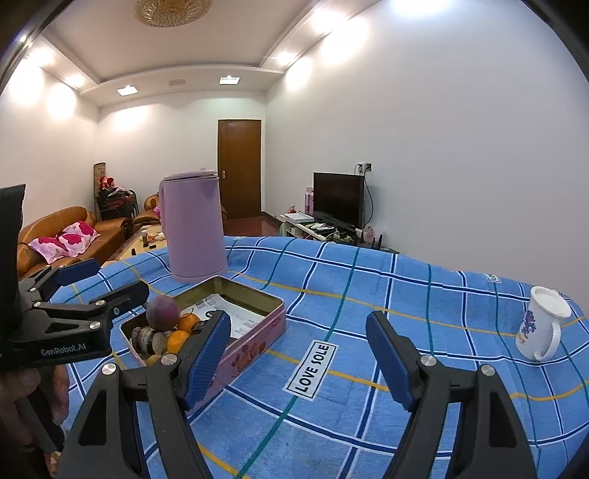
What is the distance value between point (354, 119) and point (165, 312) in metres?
2.162

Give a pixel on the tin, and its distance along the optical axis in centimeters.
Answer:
(254, 346), 25.5 centimeters

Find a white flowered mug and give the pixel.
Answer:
[541,324]

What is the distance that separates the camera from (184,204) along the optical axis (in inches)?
15.52

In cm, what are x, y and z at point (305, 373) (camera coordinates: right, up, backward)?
(1.0, -14.2, -24.1)

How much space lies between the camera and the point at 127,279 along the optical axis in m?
0.402

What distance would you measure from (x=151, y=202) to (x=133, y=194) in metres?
0.494

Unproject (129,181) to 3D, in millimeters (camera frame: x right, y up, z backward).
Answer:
(-3202, 1377, -3300)

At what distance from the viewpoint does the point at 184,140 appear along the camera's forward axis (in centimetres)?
355.0

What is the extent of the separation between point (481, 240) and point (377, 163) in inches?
41.01

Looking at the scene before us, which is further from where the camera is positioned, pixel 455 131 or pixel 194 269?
pixel 455 131

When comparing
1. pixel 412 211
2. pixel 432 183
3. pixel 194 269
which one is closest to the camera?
pixel 194 269

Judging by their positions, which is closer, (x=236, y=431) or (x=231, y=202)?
(x=236, y=431)

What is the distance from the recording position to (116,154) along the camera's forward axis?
2.999 metres

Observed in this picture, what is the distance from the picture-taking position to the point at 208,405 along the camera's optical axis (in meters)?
0.189

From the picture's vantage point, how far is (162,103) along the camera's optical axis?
3084 millimetres

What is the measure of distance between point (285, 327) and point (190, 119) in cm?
461.2

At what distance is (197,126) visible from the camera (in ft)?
11.689

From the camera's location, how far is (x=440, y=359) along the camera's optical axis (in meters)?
0.240
